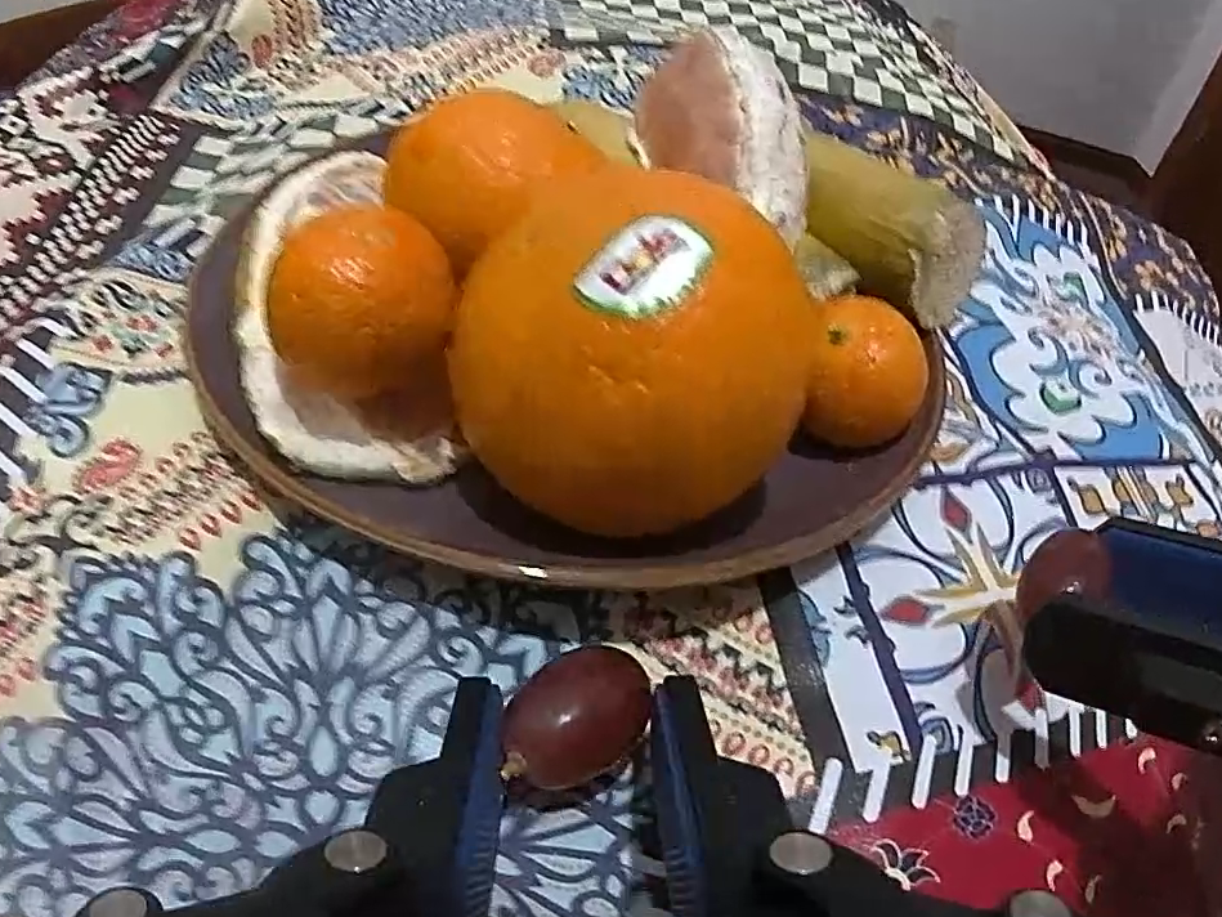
Q1. Determine whether the large orange seen at (x=634, y=336) is wider than 10 cm. Reply YES or NO.
A1. NO

Q2. I'm trying to figure out if the brown plate seen at (x=813, y=500) or the mandarin seen at (x=362, y=296) is closer to the camera. Which?
A2. the mandarin

Q3. Please report the distance between the lens and the large orange seen at (x=634, y=336).
A3. 11.3 cm

Q4. How distant is the large orange seen at (x=634, y=336) from the mandarin seen at (x=362, y=296)?
A4. 5.0 cm

